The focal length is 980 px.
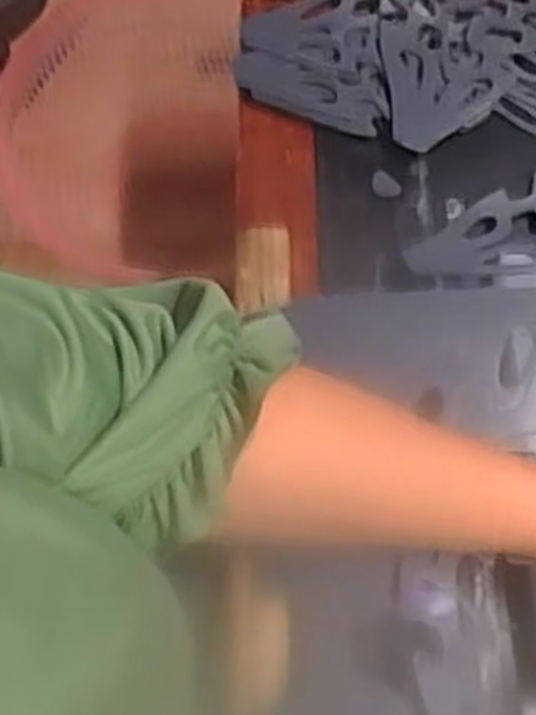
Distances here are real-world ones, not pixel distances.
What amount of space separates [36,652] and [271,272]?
328 millimetres

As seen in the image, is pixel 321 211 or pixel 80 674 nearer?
pixel 80 674

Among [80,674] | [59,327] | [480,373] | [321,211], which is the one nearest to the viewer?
[80,674]

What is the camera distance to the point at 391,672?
45.1 cm

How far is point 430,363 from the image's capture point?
20.75 inches

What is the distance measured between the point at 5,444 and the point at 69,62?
2.284ft

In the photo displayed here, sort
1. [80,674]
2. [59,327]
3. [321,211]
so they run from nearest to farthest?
[80,674] → [59,327] → [321,211]

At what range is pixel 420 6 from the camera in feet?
2.144

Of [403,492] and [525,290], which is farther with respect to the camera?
[525,290]

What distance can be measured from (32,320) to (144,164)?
0.623m

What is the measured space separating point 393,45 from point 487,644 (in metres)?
0.387

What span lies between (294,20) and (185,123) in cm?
31.9

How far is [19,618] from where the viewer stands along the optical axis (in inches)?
11.46

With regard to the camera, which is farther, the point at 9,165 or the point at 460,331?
the point at 9,165

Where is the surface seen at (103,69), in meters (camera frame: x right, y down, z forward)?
(-0.158, -0.277, 0.942)

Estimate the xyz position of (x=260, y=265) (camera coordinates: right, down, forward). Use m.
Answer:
(-0.005, -0.054, 0.575)

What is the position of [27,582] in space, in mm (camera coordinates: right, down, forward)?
(-74, 69, 301)

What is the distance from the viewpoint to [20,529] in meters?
0.308

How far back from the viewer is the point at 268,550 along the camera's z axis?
0.474 metres

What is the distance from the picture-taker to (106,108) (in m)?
0.945

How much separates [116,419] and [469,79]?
38.1 centimetres

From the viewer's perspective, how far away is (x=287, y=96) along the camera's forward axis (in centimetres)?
62.5

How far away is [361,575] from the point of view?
1.545ft
